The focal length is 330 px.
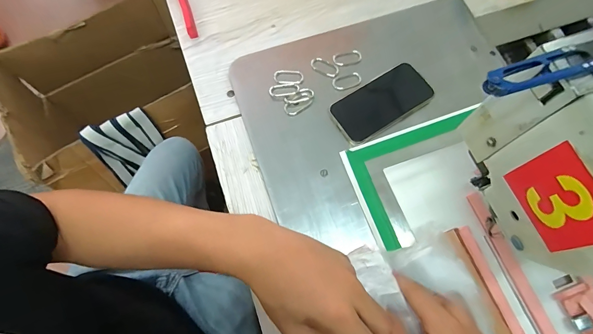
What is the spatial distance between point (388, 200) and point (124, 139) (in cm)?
68.6

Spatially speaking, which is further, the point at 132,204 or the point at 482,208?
the point at 482,208

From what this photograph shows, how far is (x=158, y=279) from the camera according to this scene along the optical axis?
48.3cm

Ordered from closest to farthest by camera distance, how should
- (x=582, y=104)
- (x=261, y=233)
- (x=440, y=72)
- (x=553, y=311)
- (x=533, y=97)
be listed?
(x=582, y=104) → (x=533, y=97) → (x=261, y=233) → (x=553, y=311) → (x=440, y=72)

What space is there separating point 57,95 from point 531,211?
129.5cm

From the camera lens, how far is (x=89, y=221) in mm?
320

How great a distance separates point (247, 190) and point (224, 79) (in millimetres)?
182

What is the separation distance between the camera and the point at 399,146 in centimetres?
45.3

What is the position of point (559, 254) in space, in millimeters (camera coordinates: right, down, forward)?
(202, 68, 251)

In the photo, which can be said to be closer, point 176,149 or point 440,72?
point 440,72

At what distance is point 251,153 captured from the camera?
0.458m

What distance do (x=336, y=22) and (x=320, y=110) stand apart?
0.561 feet

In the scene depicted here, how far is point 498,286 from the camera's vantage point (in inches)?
15.26

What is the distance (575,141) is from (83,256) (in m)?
0.444

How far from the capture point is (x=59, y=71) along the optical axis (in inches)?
39.25

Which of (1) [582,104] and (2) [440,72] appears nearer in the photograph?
(1) [582,104]

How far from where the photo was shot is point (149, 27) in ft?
3.442

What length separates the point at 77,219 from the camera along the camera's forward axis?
1.051 ft

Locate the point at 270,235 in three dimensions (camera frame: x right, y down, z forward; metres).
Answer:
(-0.024, 0.062, 0.296)

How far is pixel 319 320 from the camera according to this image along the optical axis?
247mm

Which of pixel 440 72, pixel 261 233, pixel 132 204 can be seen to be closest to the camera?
pixel 261 233

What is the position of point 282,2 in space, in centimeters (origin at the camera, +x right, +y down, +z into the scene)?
(-2.3, -27.5, 54.6)

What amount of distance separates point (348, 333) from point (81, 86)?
120.9 cm
